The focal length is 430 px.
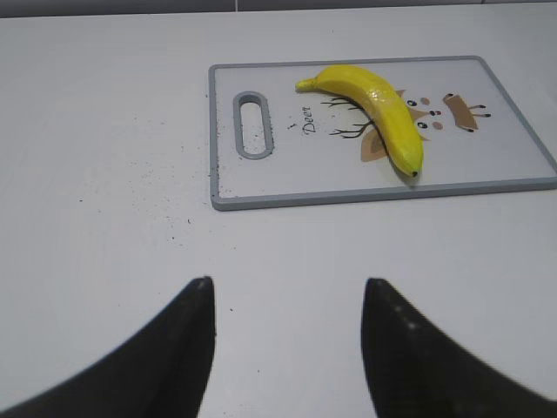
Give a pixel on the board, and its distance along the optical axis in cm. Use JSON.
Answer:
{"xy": [305, 161], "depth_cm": 44.5}

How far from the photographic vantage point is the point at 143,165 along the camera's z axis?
0.45 meters

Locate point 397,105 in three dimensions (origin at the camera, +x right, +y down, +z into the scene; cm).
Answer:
(12.3, -9.6, 45.2)

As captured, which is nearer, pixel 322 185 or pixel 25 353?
pixel 25 353

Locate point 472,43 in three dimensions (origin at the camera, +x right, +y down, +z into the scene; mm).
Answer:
(262, -210, 590)

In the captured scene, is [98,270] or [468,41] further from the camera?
[468,41]

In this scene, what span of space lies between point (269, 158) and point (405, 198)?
0.14 meters

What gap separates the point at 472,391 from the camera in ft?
0.22

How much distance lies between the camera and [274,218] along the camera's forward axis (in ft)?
1.33

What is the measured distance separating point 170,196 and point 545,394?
1.151 feet

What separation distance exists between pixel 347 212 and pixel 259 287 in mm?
115

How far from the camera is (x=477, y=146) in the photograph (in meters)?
0.46

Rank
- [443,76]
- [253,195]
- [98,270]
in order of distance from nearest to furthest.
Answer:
[98,270], [253,195], [443,76]

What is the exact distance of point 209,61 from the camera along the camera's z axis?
561 mm

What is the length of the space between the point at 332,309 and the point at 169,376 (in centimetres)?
28.4

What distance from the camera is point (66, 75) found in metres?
0.54

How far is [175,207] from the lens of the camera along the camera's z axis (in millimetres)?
412

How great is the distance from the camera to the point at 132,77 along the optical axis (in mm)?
537
